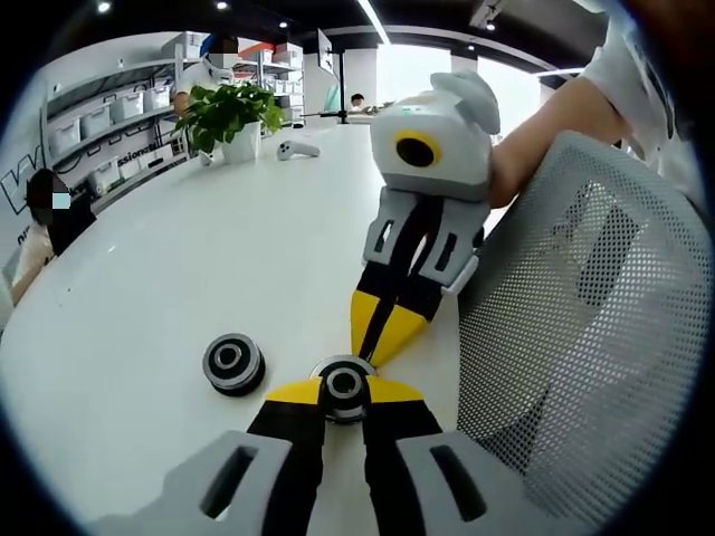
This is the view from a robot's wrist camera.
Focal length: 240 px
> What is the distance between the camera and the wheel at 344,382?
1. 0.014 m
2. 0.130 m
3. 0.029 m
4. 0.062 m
2
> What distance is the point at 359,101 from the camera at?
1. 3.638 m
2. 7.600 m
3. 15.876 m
1
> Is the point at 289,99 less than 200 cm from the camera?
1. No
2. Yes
1
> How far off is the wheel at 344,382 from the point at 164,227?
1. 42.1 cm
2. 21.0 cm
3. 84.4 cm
1
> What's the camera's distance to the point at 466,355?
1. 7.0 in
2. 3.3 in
1
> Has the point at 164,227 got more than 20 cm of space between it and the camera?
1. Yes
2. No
1
